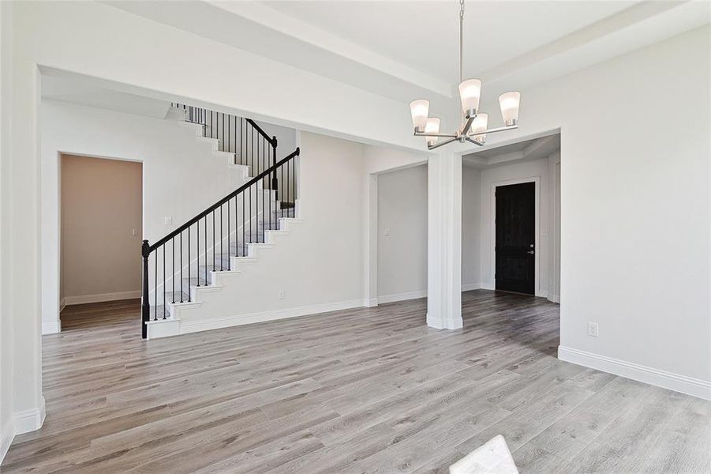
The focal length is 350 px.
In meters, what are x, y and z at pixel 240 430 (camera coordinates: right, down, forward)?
(-0.75, 1.27, 2.26)

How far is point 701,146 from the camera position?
2.69 meters

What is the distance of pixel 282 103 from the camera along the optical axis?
3.32 meters

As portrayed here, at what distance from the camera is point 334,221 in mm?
5934

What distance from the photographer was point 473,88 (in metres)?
2.25

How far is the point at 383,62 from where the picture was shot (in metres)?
3.48

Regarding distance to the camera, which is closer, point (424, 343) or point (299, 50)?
point (299, 50)

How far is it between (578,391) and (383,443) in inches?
70.8

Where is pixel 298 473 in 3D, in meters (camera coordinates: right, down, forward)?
(-0.30, 1.26, 1.84)

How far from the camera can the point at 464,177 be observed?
800 cm

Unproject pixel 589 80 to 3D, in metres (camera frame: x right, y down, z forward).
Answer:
(2.25, -1.50, 3.32)

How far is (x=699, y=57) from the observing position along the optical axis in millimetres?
2697

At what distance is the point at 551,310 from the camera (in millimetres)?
5836

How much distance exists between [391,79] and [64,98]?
14.3 ft

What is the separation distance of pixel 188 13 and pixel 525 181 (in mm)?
6896

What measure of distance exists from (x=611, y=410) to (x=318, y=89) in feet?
12.2

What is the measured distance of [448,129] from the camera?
470 centimetres

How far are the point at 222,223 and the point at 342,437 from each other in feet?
14.9

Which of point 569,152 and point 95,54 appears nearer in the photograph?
point 95,54

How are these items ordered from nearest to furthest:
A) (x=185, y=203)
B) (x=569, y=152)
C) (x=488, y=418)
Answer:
(x=488, y=418) → (x=569, y=152) → (x=185, y=203)

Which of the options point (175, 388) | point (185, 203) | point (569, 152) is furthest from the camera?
point (185, 203)

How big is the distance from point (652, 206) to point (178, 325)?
5.23 meters

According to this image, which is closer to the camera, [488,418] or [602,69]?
[488,418]
